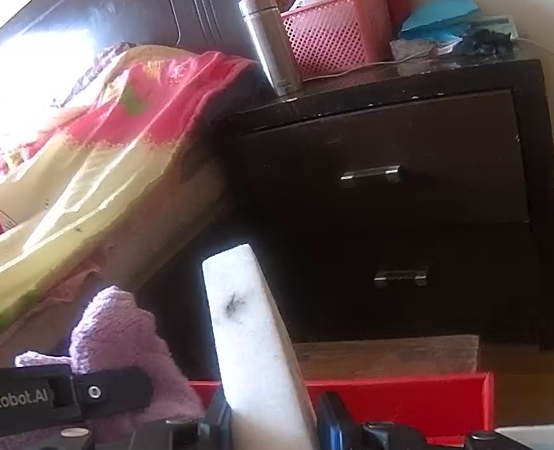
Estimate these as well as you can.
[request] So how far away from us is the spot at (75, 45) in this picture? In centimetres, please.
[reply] About 122.1 cm.
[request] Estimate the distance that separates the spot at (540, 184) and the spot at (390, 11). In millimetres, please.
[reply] roughly 484 mm
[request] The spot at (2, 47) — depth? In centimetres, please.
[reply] It's roughly 140.8 cm from the lens.
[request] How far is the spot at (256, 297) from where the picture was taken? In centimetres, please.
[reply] 13.9 cm.
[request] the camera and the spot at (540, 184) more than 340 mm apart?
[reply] Yep.
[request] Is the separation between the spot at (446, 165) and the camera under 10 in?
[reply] Nope.
